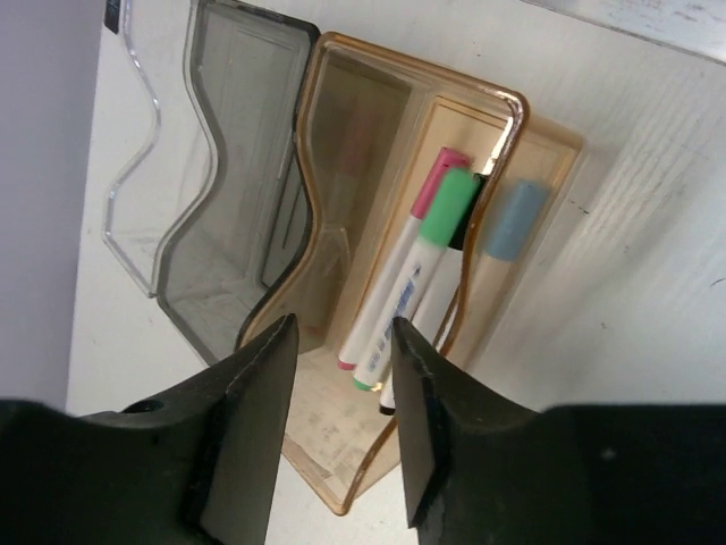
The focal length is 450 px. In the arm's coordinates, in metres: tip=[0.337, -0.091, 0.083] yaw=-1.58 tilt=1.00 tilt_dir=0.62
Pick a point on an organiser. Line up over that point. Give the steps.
Organiser: pixel (342, 68)
Going straight down, the gripper lands at: (440, 304)
Error right in the picture: about -0.017 m
Error up in the picture: about 0.090 m
Picture right, in the arm's axes = (cos(yaw), sin(yaw)) = (cos(-1.58), sin(-1.58)) = (-0.009, -1.000)
Picture up, in the arm's axes = (-sin(yaw), cos(yaw)) = (1.000, -0.009)
Move = error right * picture right + error up * picture up = -0.017 * (-0.009, -1.000) + 0.090 * (1.000, -0.009) = (0.090, 0.016) m
New position = tip + move = (0.337, -0.091) + (0.090, 0.016) = (0.427, -0.075) m
Distance to move = sqrt(0.090^2 + 0.016^2) = 0.091 m
Lined up already (within 0.02 m)? 0.091 >= 0.02, so no
